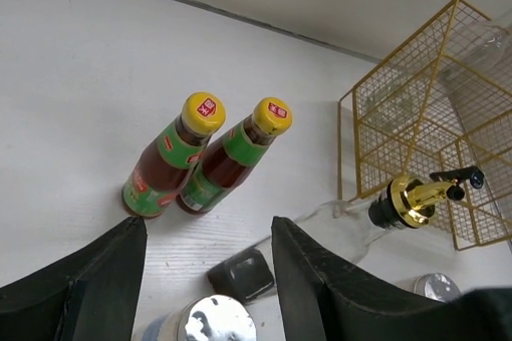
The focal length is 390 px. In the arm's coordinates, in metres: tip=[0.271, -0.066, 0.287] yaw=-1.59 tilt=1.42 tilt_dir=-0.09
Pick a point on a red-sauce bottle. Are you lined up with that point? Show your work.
Red-sauce bottle: pixel (162, 171)
Where the gripper would land, going straight down: (93, 329)
Offset right in the picture: about 0.024 m
Offset up in the picture: about 0.121 m
Picture right, in the arm's axes = (cos(yaw), sin(yaw)) = (cos(-1.59), sin(-1.59)) = (-0.019, -1.000)
Picture up, in the arm's axes = (-sin(yaw), cos(yaw)) = (1.000, -0.019)
Move = offset right * picture right + offset up * picture up = 0.024 * (-0.019, -1.000) + 0.121 * (1.000, -0.019) = (0.121, -0.026) m
Goal = tip + move = (0.271, -0.066) + (0.121, -0.026) = (0.392, -0.092) m
Distance to move = sqrt(0.121^2 + (-0.026)^2) = 0.124 m
Lined up (within 0.02 m)? 0.124 >= 0.02, so no
